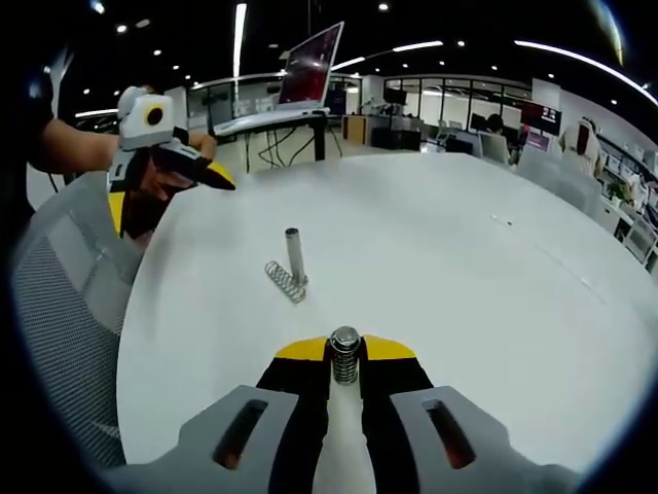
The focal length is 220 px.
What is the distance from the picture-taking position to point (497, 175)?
0.62m

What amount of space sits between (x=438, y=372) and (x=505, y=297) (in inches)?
4.91

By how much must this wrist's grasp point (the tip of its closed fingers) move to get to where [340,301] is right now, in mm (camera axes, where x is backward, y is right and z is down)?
(-68, -1, -10)

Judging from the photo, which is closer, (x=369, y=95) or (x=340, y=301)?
(x=340, y=301)

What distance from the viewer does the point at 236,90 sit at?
4169mm

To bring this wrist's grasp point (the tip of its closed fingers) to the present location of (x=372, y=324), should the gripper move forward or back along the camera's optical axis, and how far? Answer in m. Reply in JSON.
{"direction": "forward", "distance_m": 0.046}

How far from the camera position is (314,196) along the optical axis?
15.41 inches

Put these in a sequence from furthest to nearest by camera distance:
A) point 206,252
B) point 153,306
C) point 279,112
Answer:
point 279,112 > point 206,252 > point 153,306

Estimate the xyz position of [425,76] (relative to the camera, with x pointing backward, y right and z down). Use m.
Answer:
(-4.310, 2.397, -4.541)

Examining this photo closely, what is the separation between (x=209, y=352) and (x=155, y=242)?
0.26m

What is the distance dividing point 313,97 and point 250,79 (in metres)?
5.76

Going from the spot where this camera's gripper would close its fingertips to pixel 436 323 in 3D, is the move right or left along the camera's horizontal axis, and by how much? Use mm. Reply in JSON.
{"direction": "right", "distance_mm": 82}

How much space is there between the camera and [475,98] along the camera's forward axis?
12.209 feet

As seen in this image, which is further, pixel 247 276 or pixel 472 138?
pixel 472 138

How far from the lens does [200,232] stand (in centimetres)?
29.6

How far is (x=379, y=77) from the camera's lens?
4.85 meters

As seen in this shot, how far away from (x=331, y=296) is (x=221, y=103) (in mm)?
6207

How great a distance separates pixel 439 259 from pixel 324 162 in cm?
48.1

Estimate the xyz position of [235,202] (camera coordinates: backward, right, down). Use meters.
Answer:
(-0.384, -0.194, -0.079)

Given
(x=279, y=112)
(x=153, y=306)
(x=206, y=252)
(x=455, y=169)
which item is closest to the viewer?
(x=153, y=306)

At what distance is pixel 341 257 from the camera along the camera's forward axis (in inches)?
9.63

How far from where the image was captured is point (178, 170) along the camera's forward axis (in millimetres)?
213

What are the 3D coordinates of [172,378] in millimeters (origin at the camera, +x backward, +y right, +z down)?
(-112, -133, 109)

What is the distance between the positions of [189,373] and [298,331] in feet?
0.33

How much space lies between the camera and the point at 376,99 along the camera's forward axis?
16.593ft

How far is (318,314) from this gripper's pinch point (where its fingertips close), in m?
0.06
